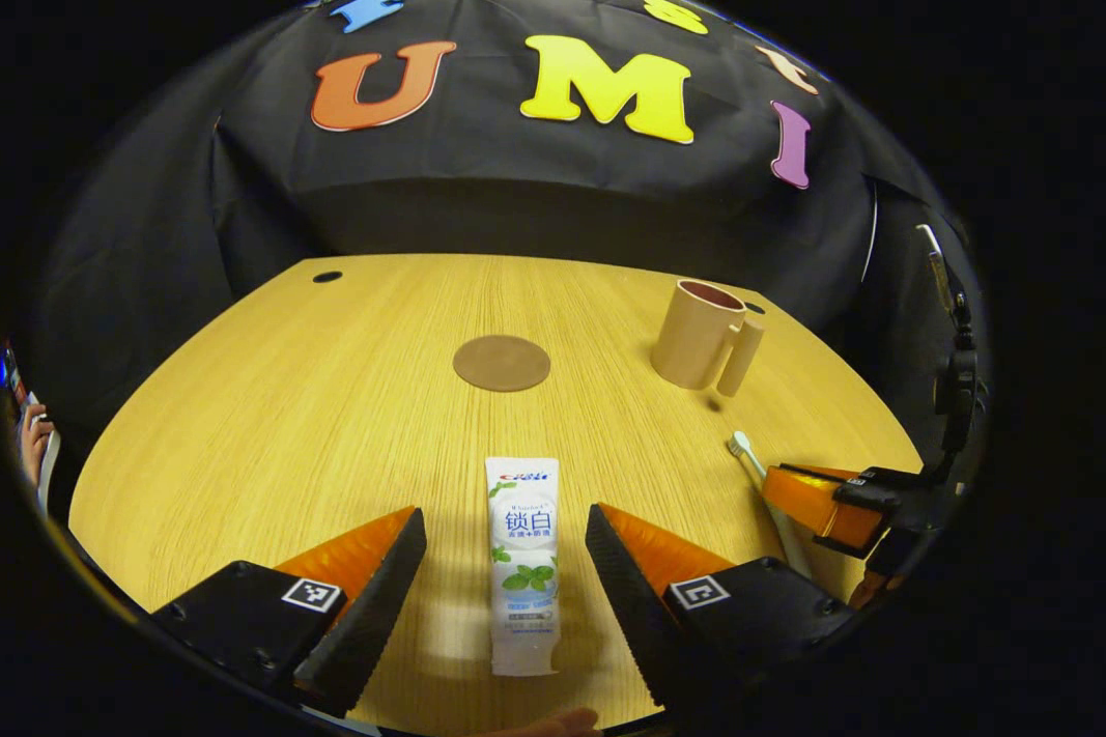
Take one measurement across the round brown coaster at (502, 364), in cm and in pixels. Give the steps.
Physical span: about 9.2 cm
Opposite edges: (452, 363), (550, 363)
Apparent span = 550 - 452 = 98 px
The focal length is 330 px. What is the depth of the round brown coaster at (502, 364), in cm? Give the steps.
Distance from the camera = focal length * physical span / apparent span = 330 * 9.2 / 98 = 31.0 cm
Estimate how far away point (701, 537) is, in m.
0.16
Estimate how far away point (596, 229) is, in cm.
55.7
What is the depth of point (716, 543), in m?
0.16
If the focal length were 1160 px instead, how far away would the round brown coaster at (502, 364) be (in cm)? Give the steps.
Distance from the camera = focal length * physical span / apparent span = 1160 * 9.2 / 98 = 108.9 cm
